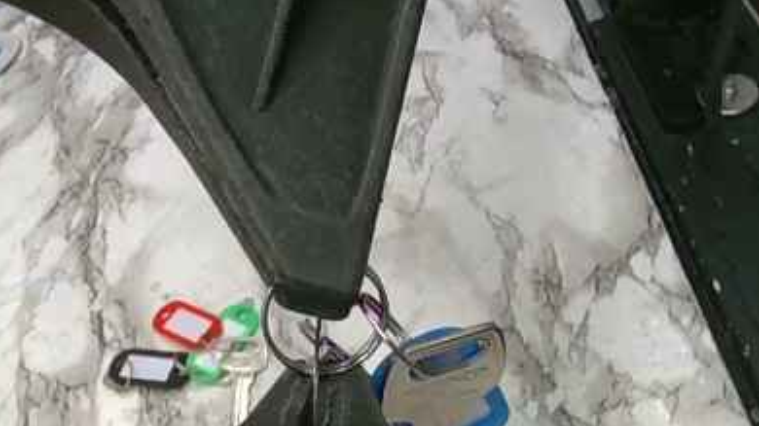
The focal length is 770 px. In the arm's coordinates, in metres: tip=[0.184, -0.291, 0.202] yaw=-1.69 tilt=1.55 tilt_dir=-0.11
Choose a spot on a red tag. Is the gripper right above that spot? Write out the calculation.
Red tag: pixel (185, 323)
Going straight down, the gripper lands at: (322, 379)
Offset right in the image ≈ -0.138 m
Offset up in the image ≈ 0.160 m
Image right, in the arm's axes = (cos(yaw), sin(yaw)) = (cos(-1.69), sin(-1.69)) = (-0.119, -0.993)
Image up, in the arm's axes = (-sin(yaw), cos(yaw)) = (0.993, -0.119)
Move = offset right × image right + offset up × image up = -0.138 × (-0.119, -0.993) + 0.160 × (0.993, -0.119) = (0.175, 0.118) m
Goal = tip + move = (0.184, -0.291) + (0.175, 0.118) = (0.359, -0.173) m
Length of the move = √(0.175² + 0.118²) = 0.211 m
Lined up (within 0.02 m)? 0.211 ≥ 0.02, so no
